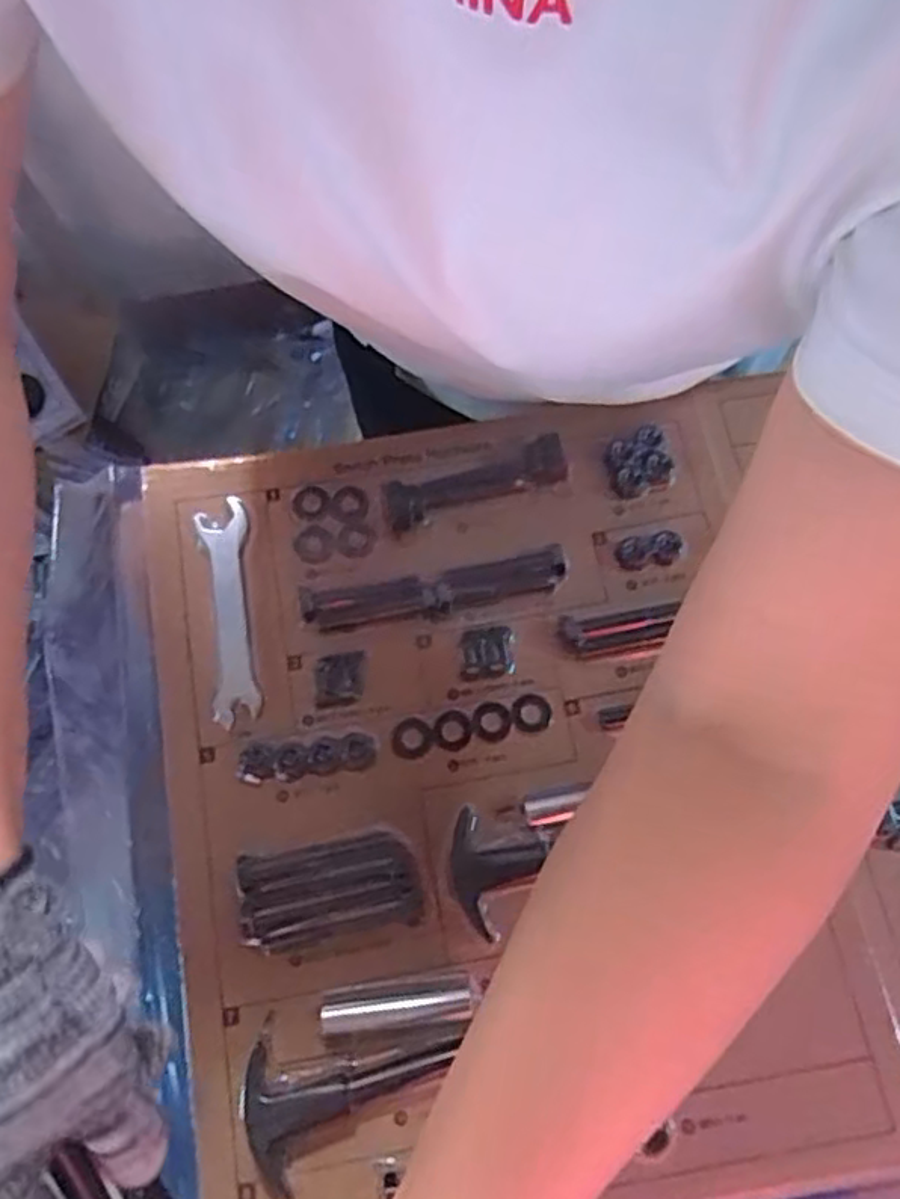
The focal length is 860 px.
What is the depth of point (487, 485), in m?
0.448
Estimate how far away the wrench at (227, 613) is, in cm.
43.8
